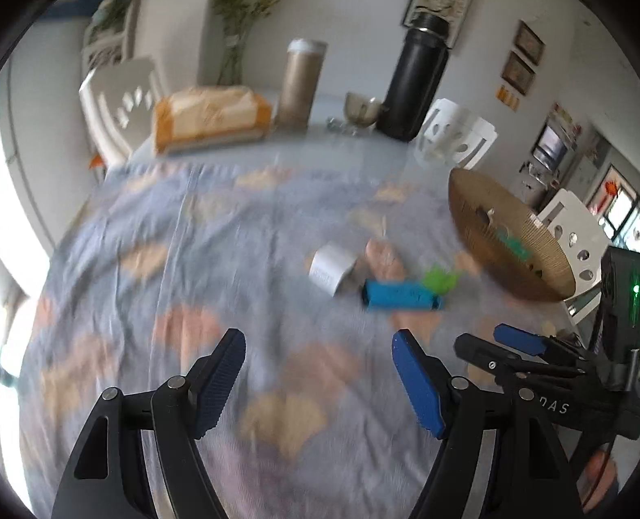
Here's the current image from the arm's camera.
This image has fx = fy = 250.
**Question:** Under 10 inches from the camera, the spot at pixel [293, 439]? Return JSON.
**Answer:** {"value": true}

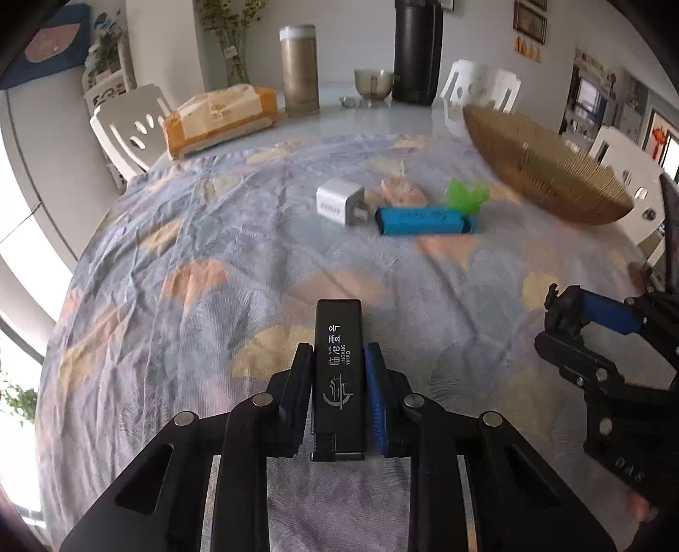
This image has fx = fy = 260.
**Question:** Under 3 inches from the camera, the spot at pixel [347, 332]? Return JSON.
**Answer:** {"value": false}

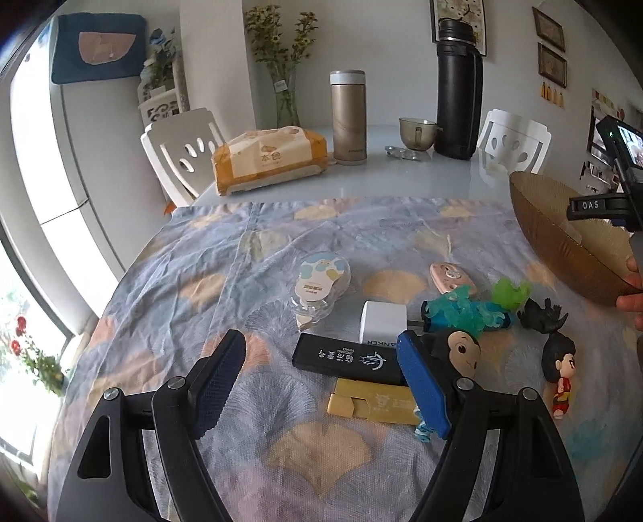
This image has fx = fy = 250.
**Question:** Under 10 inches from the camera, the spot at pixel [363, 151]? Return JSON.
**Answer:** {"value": false}

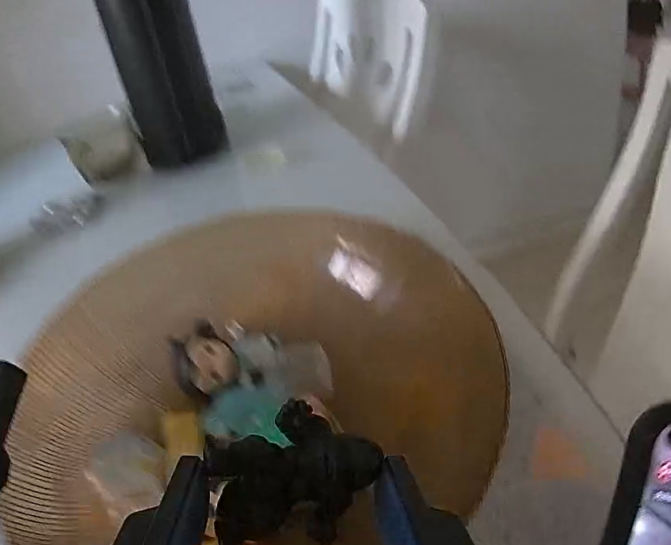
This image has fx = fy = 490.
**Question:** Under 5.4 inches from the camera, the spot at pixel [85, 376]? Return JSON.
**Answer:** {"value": false}

